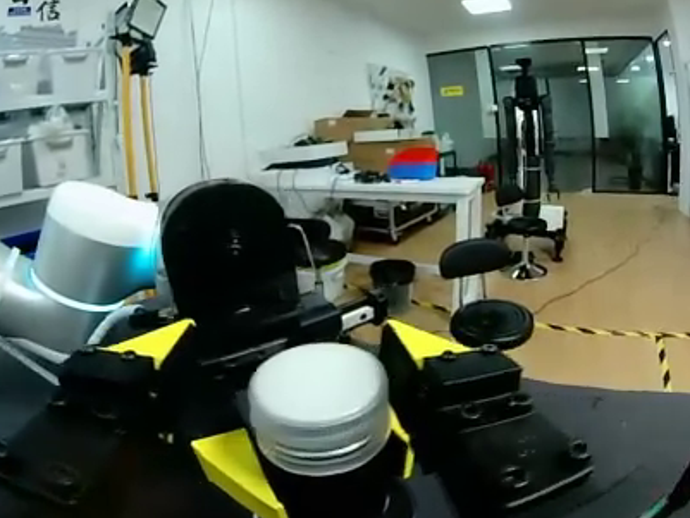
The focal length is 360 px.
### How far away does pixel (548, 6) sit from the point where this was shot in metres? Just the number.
2.99

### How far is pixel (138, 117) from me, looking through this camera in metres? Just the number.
1.72

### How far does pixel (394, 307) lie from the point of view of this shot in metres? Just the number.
2.03

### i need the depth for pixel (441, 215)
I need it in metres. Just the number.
3.75

